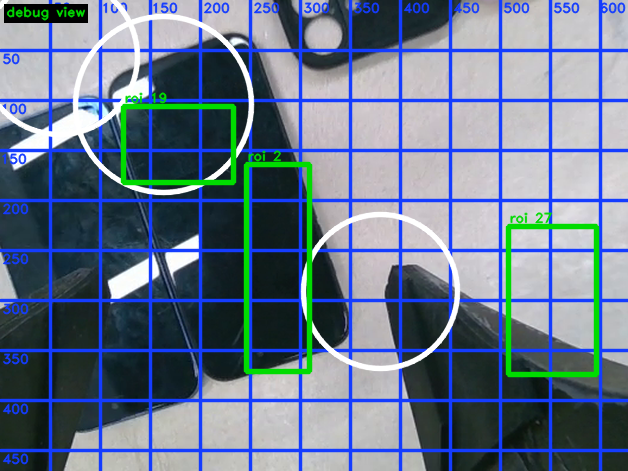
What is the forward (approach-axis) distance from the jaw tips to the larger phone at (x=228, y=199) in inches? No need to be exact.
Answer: 3
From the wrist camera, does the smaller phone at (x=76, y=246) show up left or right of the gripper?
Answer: left
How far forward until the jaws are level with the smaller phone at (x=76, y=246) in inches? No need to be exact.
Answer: 2
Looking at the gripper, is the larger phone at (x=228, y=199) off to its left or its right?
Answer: left
